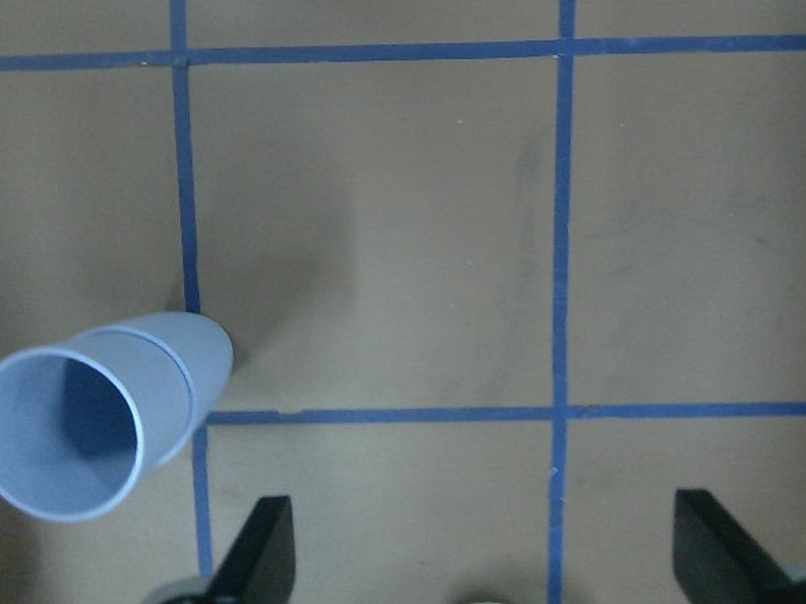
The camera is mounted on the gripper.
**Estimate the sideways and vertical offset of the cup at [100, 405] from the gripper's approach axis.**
7.9 inches to the left; 1.3 inches down

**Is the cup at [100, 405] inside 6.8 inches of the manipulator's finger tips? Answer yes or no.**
no

